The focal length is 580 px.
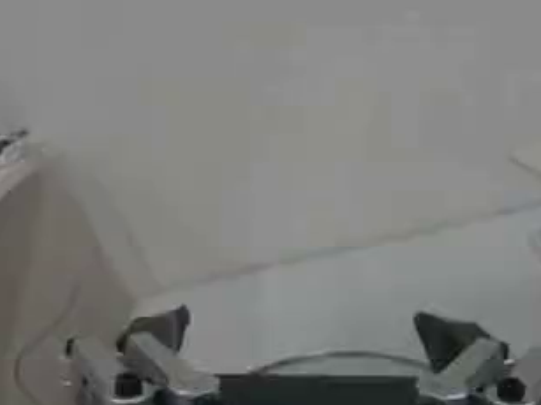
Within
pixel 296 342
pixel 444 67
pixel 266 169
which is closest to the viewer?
pixel 296 342

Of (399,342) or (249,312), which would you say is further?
(249,312)

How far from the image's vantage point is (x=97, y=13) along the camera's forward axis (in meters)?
0.612

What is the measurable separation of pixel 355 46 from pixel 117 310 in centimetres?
43.0

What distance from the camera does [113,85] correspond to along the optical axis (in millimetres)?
639

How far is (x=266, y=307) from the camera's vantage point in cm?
63.2

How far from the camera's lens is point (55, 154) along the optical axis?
2.188ft

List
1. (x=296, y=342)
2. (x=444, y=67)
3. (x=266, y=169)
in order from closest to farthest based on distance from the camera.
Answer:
(x=296, y=342) → (x=444, y=67) → (x=266, y=169)

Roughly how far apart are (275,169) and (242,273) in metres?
0.140

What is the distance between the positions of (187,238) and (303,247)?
0.141 metres

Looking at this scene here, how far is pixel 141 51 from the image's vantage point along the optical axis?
2.052 feet

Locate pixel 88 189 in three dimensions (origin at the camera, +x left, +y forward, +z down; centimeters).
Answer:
(21.3, 68.2, -1.6)

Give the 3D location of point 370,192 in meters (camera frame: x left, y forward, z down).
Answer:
(-0.117, 0.679, -0.012)

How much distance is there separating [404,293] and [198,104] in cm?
29.9

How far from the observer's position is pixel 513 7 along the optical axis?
23.58 inches

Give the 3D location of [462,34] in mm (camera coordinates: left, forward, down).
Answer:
(-205, 611, -180)

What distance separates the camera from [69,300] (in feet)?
2.400

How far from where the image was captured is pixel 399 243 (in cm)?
68.4

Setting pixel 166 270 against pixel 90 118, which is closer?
pixel 90 118

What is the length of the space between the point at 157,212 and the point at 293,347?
0.798 feet

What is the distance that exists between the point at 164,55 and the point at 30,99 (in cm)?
16.0

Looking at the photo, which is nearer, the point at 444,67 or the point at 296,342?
the point at 296,342

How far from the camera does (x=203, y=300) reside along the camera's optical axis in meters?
0.686
